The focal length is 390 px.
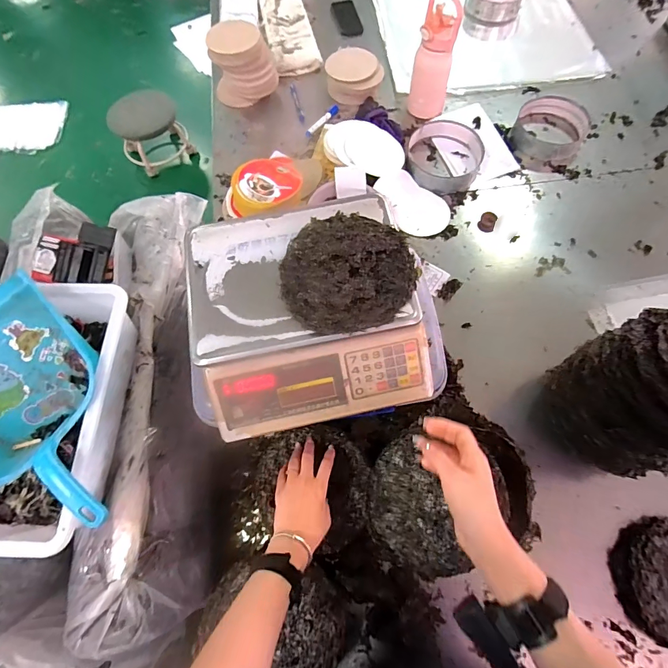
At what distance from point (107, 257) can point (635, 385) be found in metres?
0.813

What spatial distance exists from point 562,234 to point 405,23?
2.746 feet

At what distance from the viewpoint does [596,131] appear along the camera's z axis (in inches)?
40.95

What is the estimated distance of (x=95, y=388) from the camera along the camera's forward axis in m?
0.500

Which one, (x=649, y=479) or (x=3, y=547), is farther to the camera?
(x=649, y=479)

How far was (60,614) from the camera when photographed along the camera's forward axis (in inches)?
21.71

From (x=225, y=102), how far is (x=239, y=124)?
73 millimetres

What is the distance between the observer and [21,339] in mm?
536

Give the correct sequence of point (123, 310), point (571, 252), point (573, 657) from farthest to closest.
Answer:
1. point (571, 252)
2. point (123, 310)
3. point (573, 657)

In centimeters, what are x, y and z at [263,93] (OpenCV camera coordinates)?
(-19.6, -66.7, 107.3)

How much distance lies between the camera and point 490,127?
1.028 metres

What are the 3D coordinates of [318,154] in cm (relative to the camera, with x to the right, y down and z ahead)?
(-4.0, -45.3, 97.9)

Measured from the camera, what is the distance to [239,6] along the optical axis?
1.226 m

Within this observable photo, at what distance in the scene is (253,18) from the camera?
1.216 meters

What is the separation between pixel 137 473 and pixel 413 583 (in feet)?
1.544

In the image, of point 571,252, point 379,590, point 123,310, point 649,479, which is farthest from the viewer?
point 571,252

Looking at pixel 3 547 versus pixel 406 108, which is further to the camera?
pixel 406 108

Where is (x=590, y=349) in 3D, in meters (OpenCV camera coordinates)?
(0.413, 0.025, 0.622)

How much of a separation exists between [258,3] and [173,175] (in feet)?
2.797

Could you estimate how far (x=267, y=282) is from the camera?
54.5 cm

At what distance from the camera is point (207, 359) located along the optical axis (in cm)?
52.1

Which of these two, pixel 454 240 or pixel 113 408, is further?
pixel 454 240

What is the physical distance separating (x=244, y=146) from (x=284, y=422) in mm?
792
